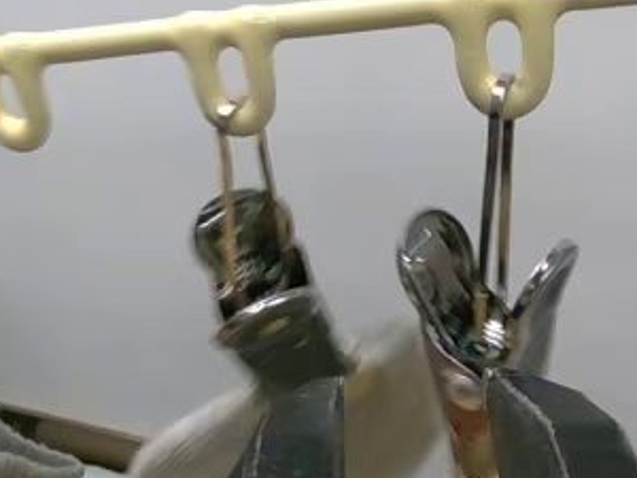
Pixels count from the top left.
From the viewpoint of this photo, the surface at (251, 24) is 19 centimetres away.
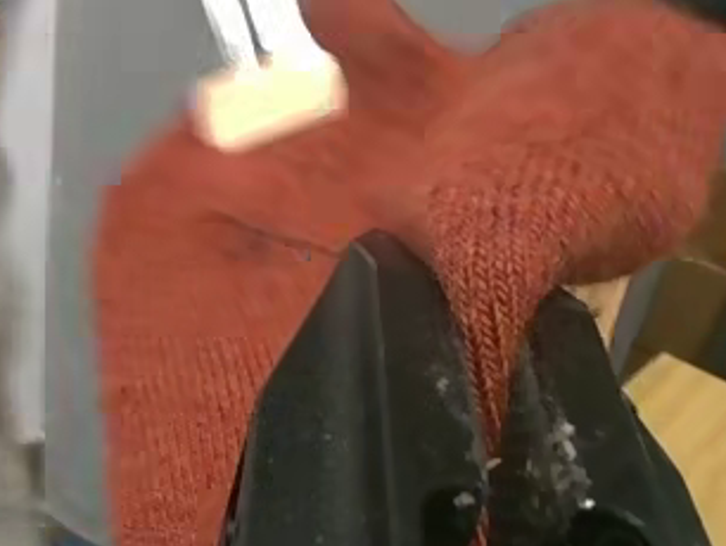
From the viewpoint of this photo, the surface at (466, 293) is 7 centimetres away.
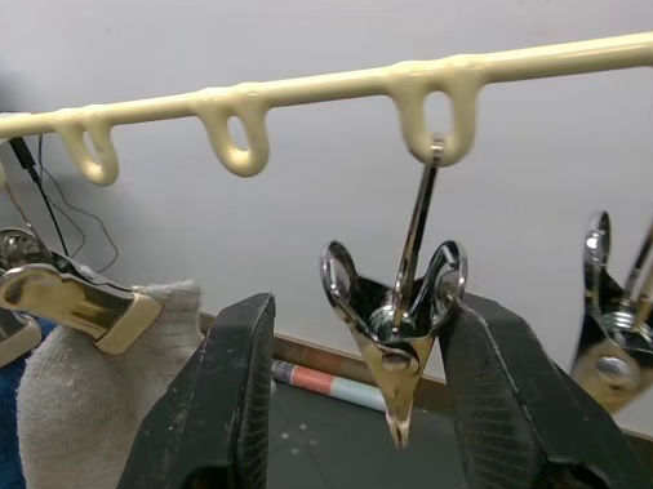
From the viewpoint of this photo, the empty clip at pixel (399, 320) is 10 centimetres away.
